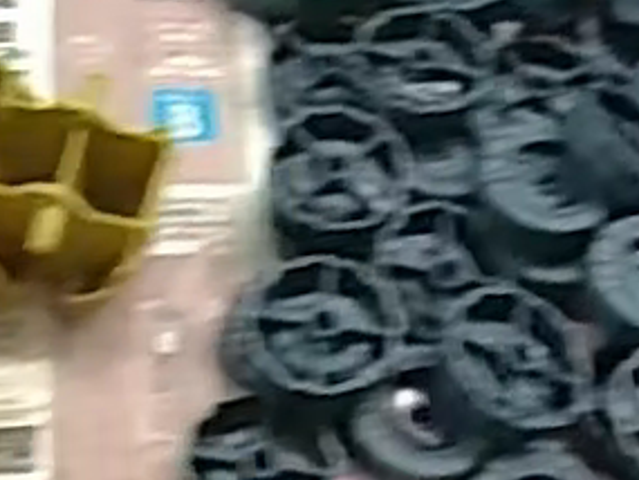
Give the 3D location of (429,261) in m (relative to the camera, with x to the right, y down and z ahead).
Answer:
(0.030, 0.006, 0.426)

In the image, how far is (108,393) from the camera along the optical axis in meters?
0.412

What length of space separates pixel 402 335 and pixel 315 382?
0.088 feet

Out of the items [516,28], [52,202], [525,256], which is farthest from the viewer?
[516,28]

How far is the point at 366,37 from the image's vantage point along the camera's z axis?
1.515ft

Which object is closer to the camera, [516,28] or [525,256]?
[525,256]

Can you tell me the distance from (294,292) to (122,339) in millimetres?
50

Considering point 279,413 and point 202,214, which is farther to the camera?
point 202,214

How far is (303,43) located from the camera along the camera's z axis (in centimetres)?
47.0

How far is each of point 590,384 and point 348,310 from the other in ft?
0.218

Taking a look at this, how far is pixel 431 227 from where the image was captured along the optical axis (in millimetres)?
430

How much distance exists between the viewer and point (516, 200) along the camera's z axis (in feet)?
1.435

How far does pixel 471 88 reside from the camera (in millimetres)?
451

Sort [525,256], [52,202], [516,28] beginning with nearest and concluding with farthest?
[52,202] → [525,256] → [516,28]

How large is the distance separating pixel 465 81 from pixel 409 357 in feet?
0.307

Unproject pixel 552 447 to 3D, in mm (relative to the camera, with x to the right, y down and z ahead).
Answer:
(61, 54, 415)

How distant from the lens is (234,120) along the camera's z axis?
1.530ft

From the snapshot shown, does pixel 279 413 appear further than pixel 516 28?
No

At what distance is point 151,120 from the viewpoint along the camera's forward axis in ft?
1.514

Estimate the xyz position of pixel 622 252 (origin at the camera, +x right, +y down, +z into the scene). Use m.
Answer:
(0.083, 0.003, 0.427)

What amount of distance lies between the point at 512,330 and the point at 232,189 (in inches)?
3.73

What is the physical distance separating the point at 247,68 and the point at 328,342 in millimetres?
112

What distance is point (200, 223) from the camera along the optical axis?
1.451ft
